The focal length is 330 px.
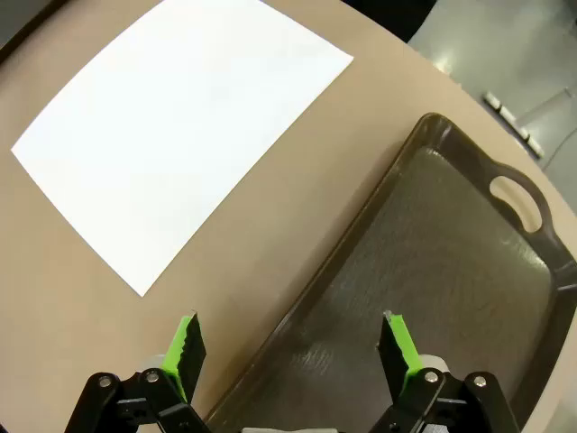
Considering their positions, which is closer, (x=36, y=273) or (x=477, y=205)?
(x=36, y=273)

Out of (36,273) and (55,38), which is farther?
(55,38)

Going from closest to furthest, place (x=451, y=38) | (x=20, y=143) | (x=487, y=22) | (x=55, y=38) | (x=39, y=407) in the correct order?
1. (x=39, y=407)
2. (x=20, y=143)
3. (x=55, y=38)
4. (x=451, y=38)
5. (x=487, y=22)

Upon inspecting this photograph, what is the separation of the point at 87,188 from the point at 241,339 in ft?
0.593

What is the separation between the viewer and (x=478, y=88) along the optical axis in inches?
59.19

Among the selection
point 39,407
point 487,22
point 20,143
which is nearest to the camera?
point 39,407

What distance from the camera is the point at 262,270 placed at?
9.85 inches

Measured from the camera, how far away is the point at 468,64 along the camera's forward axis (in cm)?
152.9

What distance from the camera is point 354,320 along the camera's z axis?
0.249 meters

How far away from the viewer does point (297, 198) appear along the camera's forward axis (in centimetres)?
26.4

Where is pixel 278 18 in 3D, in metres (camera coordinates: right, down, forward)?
(-0.012, -0.219, 0.296)

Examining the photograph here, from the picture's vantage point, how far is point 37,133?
9.44 inches

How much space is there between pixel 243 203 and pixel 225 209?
0.015 metres

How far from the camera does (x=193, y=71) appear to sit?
272 mm

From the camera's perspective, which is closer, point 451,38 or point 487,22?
point 451,38

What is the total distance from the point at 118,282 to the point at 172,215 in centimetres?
7.1

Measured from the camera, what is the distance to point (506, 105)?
59.98 inches

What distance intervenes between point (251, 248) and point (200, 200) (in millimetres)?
56

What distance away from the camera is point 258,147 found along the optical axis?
26.7 cm

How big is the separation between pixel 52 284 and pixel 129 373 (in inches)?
3.95

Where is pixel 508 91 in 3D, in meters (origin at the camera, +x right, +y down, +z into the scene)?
(1.349, -0.824, 1.553)

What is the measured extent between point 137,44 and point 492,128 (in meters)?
0.399

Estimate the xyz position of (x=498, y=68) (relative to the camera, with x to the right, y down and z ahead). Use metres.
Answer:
(1.317, -0.994, 1.578)
